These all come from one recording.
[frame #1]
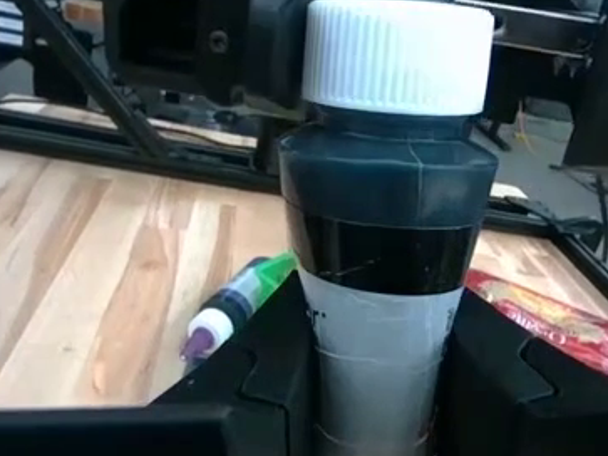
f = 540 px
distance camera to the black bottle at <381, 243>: 0.077 m
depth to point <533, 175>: 3.613 m
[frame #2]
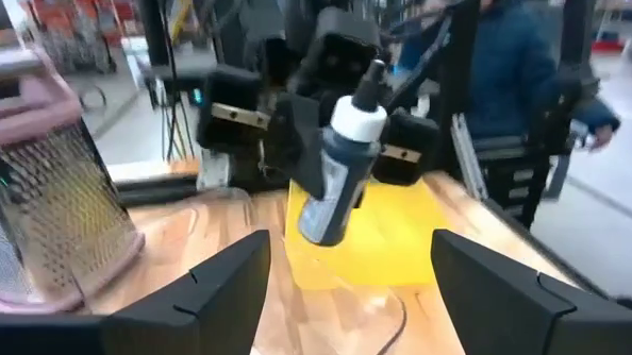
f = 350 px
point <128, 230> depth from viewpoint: 0.429 m
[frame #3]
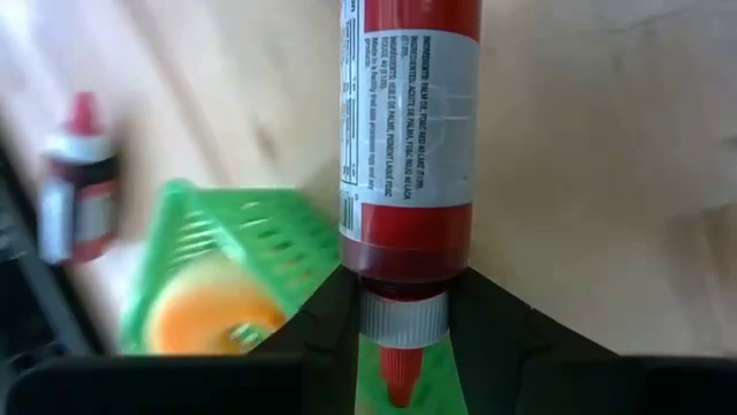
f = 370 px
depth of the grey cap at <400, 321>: 0.089 m
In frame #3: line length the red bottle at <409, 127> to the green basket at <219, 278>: 0.104 m
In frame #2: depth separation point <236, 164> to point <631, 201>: 1.331 m
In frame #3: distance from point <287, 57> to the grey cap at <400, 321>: 0.120 m
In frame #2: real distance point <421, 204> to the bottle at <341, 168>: 0.357 m
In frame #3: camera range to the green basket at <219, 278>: 0.145 m
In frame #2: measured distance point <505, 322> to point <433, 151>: 0.223 m
